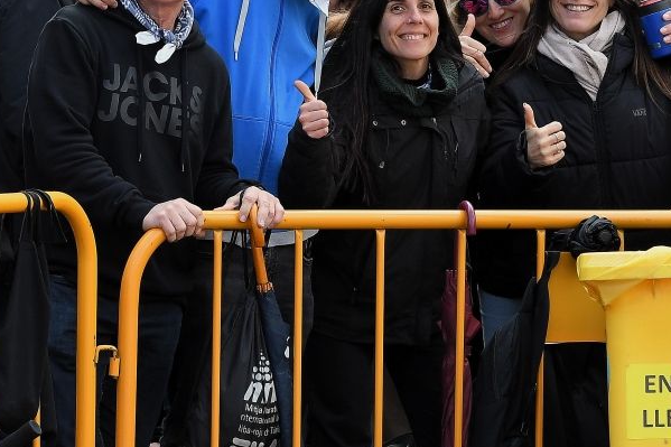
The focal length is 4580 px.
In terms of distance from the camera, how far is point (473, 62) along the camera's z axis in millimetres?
14447

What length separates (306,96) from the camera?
13533 millimetres

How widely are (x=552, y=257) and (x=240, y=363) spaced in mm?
921

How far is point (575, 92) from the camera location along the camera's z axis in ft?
46.7

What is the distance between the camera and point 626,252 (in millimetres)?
12077

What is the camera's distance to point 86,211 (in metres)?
12.6

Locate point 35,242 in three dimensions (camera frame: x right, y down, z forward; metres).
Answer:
(-0.79, 0.05, 12.04)

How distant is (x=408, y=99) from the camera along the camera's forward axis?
45.4 feet

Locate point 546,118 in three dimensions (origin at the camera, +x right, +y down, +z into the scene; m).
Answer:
(0.65, -0.33, 14.21)

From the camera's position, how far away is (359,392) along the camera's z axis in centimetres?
1365

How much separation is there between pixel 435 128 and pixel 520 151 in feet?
0.90

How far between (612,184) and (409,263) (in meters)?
0.85

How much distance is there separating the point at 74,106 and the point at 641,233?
1895 millimetres

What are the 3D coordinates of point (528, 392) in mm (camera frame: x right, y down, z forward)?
(545, 479, 13002)

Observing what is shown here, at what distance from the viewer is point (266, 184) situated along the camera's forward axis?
14.0 meters

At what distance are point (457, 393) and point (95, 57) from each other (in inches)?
58.8

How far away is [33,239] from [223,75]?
1352mm

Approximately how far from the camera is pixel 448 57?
557 inches
